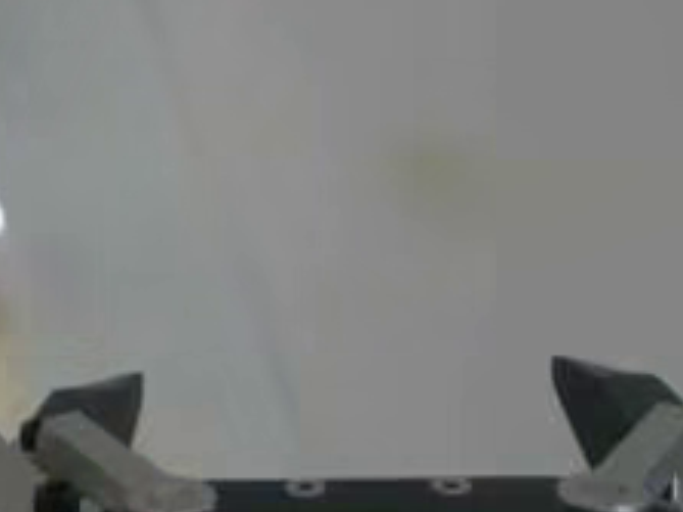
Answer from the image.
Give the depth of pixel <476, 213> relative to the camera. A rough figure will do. 602 millimeters.
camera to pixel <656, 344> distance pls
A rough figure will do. 580 millimeters.
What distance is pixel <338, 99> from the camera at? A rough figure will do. 618 millimeters.
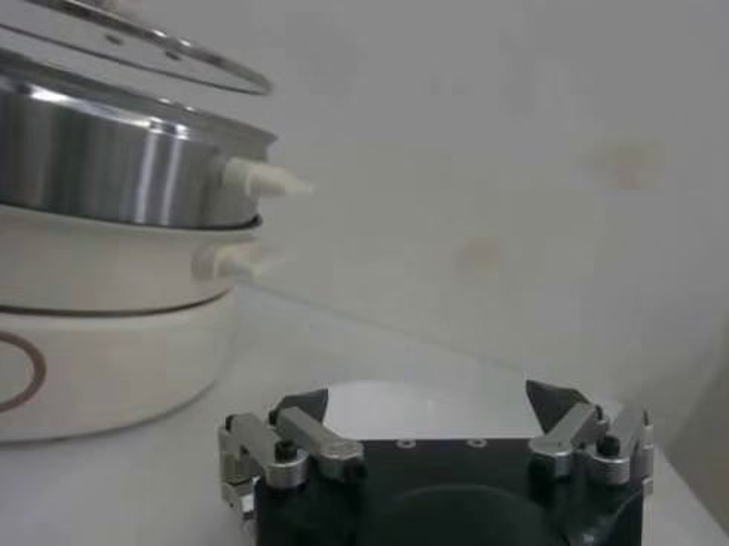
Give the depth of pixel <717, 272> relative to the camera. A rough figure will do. 632 millimeters.
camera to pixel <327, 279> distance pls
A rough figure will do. 728 millimeters.
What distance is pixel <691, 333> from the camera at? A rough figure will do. 651 millimeters.
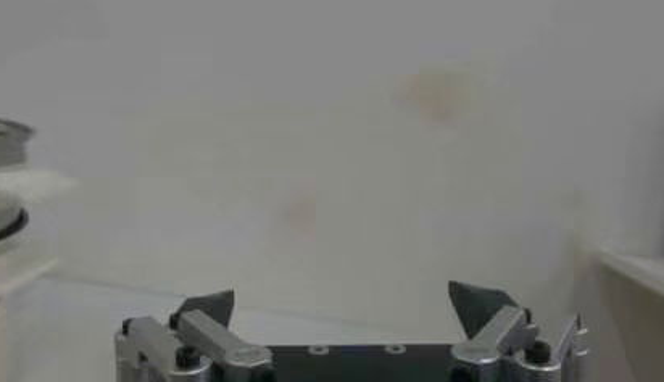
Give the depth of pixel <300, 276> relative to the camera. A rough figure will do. 721 millimeters.
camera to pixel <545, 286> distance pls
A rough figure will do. 733 millimeters.
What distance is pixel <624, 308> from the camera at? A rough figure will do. 732 millimeters.
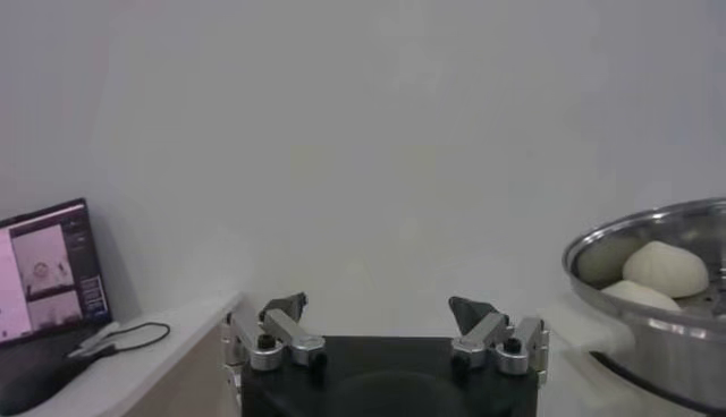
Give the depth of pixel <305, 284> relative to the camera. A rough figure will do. 714 millimeters.
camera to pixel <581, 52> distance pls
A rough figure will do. 607 millimeters.
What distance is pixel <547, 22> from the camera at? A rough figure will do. 606 millimeters.
